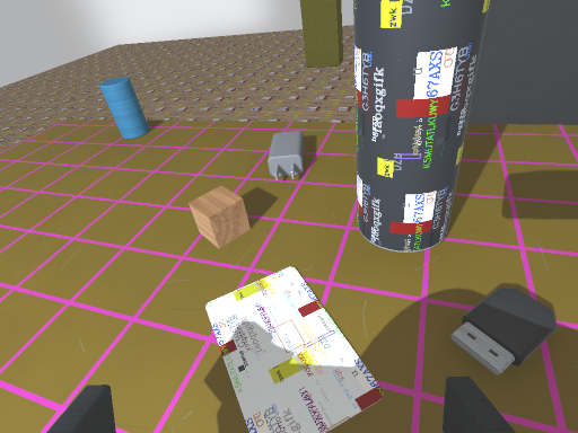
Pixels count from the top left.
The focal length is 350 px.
To bring the tool in line with the plug located at [505, 329], nudge it right.
Measured along the approach axis, the fingertips are short of the can located at [412, 114] by 5.5 cm.
Relative to my fingers, the can located at [412, 114] is on my right.
The along-axis distance from the fingertips to the cylinder located at [124, 107] works out to 29.7 cm.
For the fingers to line up with the charger located at [287, 155], the hand should shift 0.4 cm to the right.
The separation between the fingertips and the card located at [289, 358] measures 4.7 cm.
The fingertips would draw level with the plug located at [505, 329] after a forward move of 3.6 cm.
The left-right offset of the block located at [220, 215] with respect to the end effector is 3.8 cm to the left.
